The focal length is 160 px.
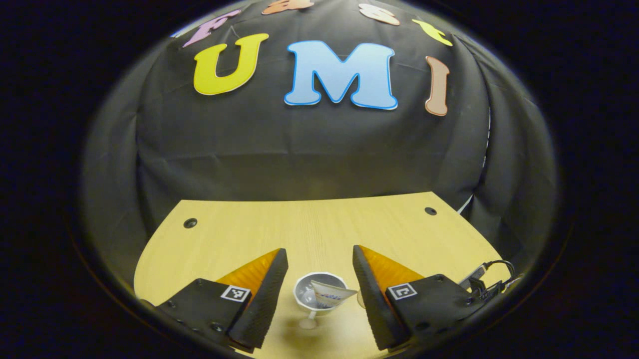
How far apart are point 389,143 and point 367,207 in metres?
0.311

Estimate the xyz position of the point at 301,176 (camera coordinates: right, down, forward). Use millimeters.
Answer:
(-73, -29, 635)

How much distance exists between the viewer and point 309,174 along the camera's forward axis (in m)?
0.635

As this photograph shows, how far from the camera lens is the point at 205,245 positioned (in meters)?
0.357

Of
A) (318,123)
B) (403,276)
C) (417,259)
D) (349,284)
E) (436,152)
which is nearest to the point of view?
(403,276)

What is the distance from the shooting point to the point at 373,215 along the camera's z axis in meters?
0.564

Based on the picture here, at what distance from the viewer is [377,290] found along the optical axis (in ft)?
0.231

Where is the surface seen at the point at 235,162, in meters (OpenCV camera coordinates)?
(-0.337, -0.093, 0.577)

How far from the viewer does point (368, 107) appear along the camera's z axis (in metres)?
0.526

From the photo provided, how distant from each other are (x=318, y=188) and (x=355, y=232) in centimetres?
27.3

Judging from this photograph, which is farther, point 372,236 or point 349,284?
point 372,236

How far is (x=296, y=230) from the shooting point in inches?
18.77

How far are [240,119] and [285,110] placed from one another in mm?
177

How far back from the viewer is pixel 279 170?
614mm

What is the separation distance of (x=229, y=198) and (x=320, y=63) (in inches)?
29.34

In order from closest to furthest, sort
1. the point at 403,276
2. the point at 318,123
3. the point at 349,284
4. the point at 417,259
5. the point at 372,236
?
the point at 403,276 → the point at 349,284 → the point at 417,259 → the point at 372,236 → the point at 318,123

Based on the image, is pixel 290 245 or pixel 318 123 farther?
pixel 318 123

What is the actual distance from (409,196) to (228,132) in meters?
0.879

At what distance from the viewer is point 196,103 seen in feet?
1.407

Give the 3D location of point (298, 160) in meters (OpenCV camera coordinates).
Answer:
(-0.082, -0.095, 0.605)

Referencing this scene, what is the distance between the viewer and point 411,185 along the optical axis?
715 millimetres

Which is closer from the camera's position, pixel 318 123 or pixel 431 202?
pixel 318 123

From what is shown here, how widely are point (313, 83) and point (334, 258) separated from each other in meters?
0.642
